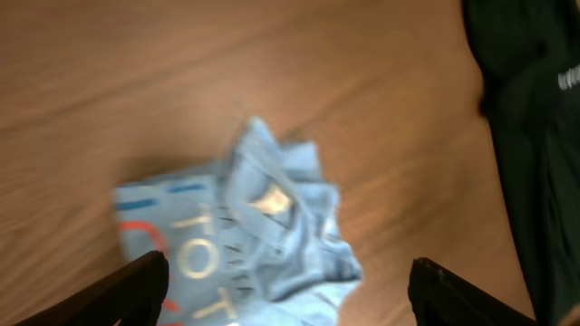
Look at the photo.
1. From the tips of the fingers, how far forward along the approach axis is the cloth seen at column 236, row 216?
188 millimetres
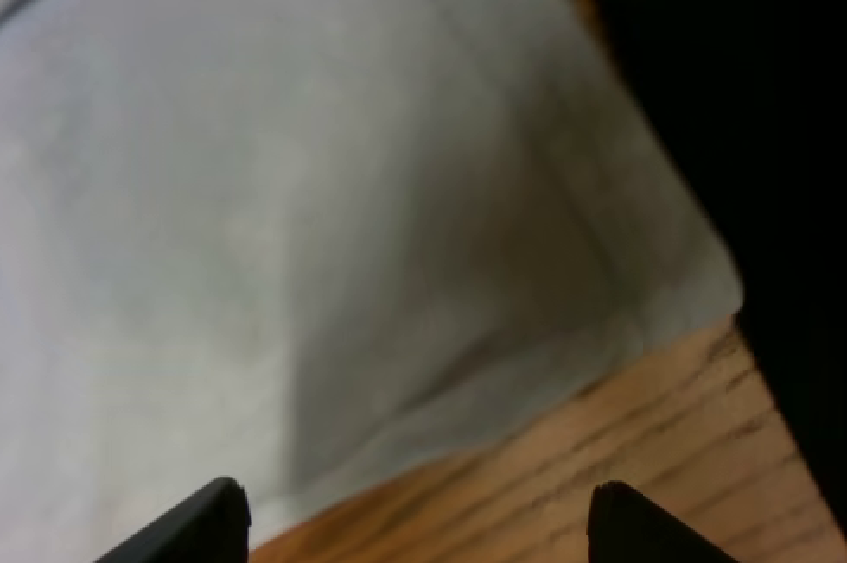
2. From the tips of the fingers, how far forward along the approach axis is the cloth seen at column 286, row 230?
32 millimetres
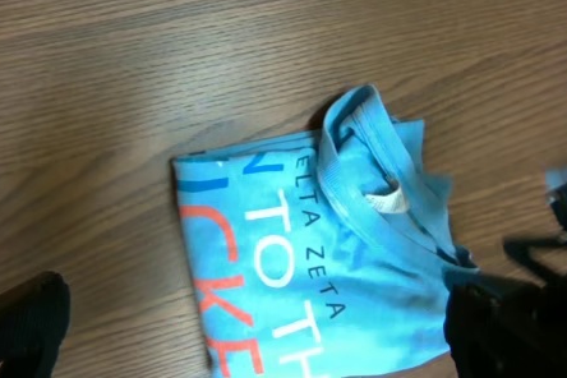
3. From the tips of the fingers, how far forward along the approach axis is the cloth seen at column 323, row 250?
183 millimetres
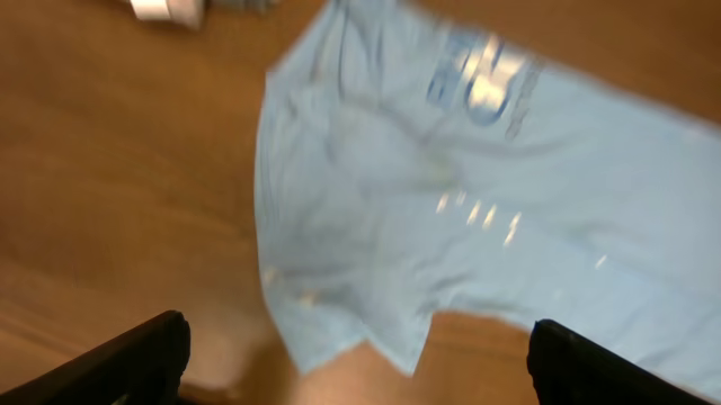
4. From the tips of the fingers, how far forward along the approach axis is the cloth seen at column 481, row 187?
327 millimetres
